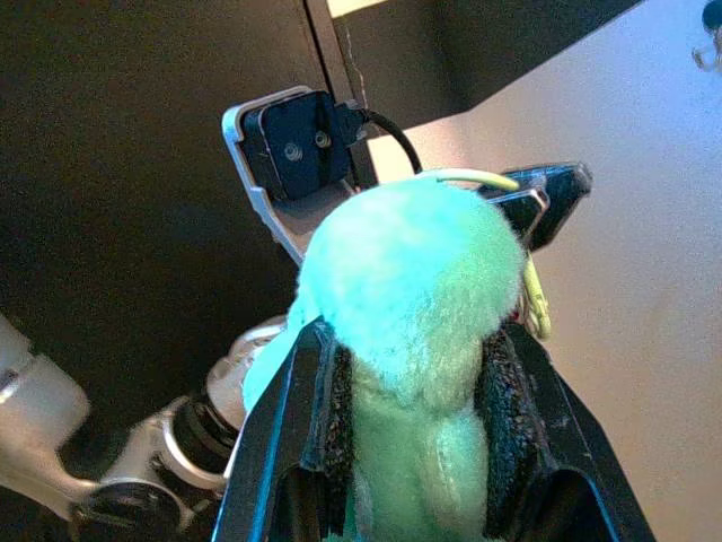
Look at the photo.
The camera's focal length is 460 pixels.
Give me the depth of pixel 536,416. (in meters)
0.072
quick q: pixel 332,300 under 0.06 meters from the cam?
No.
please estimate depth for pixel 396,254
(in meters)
0.085
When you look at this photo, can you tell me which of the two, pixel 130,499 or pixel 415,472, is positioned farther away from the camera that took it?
pixel 130,499
